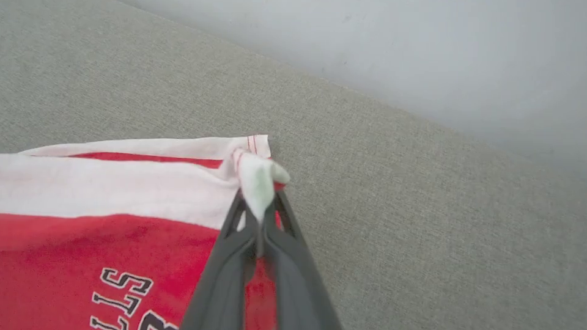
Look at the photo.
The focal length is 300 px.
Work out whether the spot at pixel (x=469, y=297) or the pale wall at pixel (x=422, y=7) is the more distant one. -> Of the pair the spot at pixel (x=469, y=297) and the pale wall at pixel (x=422, y=7), the one farther out is the pale wall at pixel (x=422, y=7).
